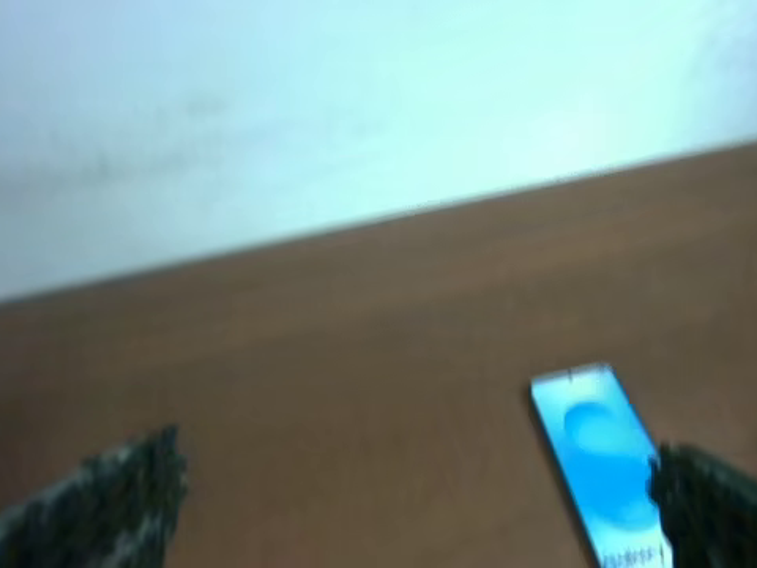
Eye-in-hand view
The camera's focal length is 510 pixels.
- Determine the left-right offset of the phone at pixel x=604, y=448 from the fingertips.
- 135 mm to the right.
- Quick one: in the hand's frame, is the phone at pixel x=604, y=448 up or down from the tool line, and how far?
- 212 mm down.
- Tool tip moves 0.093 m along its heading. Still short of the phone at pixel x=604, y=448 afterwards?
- Yes.
